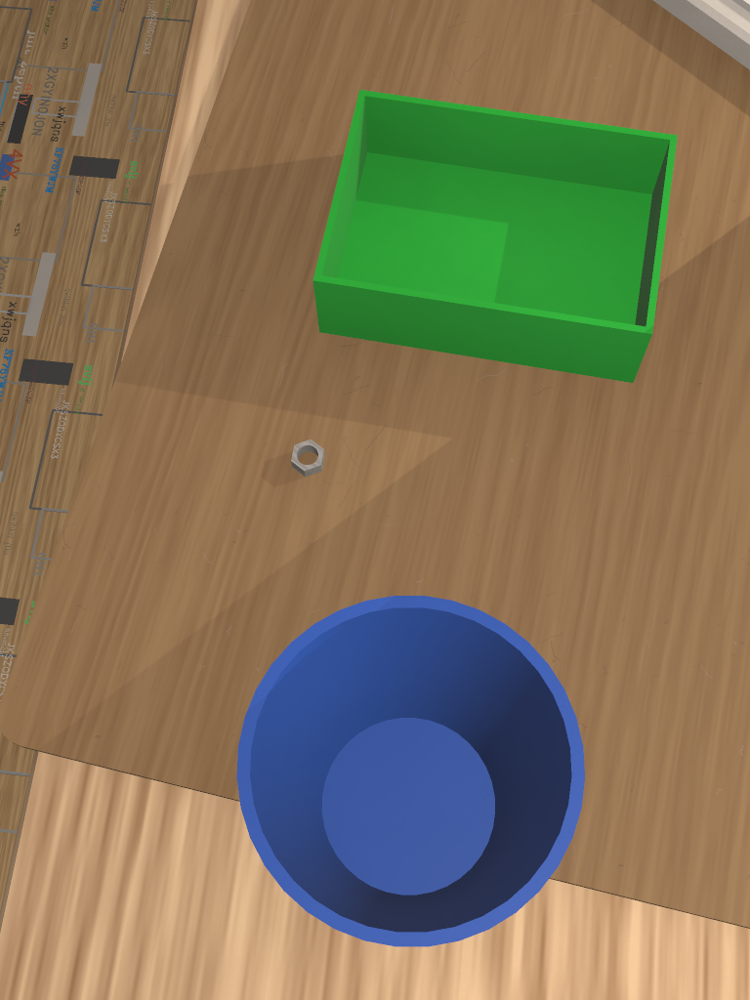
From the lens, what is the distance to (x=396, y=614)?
29.1 centimetres

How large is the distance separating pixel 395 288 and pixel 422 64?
119 mm

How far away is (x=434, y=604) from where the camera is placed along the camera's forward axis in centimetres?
28.7

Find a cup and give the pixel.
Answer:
(410,770)

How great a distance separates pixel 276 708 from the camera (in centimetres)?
28.9

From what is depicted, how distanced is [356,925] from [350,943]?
0.081 meters

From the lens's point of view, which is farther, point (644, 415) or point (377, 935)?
point (644, 415)

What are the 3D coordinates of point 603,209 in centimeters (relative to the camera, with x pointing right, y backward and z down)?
(7.8, -41.5, -10.0)

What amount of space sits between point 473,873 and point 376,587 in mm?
90

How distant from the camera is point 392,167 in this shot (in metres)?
0.423

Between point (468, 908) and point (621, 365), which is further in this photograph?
point (621, 365)

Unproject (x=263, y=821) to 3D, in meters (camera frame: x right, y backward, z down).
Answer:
(-0.025, -0.273, 0.073)

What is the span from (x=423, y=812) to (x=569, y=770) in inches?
3.12

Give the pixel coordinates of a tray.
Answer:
(496, 235)

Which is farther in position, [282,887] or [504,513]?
[504,513]

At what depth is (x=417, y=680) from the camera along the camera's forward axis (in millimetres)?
327

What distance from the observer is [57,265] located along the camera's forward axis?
4.787 feet

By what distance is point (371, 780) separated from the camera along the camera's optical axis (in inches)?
13.60

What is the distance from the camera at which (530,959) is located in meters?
0.334
